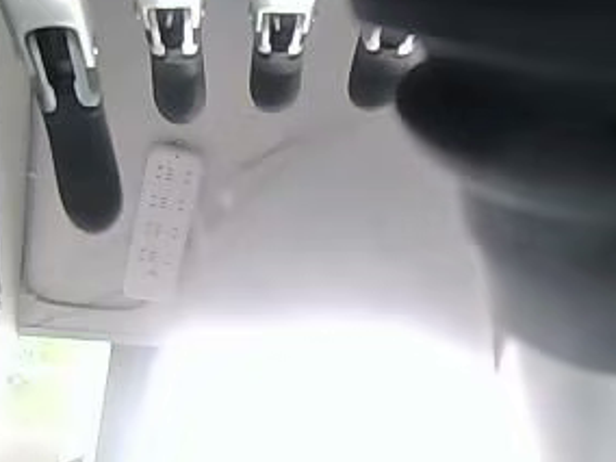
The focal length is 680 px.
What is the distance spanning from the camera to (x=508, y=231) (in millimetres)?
64

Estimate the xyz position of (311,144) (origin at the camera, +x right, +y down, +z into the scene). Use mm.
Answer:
(3, -115, 896)

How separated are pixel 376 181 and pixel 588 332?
0.88 metres

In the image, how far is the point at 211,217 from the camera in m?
0.91

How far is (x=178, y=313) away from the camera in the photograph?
96.7 cm

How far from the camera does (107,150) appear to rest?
14.1 centimetres

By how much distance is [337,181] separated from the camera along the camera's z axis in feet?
3.04

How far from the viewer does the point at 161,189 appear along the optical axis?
33.47 inches

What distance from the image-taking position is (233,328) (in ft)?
3.28

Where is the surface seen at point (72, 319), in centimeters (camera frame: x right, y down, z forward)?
(-33.2, 12.6, 93.4)

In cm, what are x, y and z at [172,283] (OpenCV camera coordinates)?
(-19.1, 7.3, 93.6)

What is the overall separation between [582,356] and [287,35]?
0.11 m

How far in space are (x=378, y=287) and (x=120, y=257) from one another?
1.254 feet

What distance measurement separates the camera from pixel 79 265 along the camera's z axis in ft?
2.94

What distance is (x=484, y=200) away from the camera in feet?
0.21

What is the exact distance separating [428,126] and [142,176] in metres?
0.83

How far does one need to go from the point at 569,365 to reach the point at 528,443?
1.2 cm

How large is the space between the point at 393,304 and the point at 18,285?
54.0cm
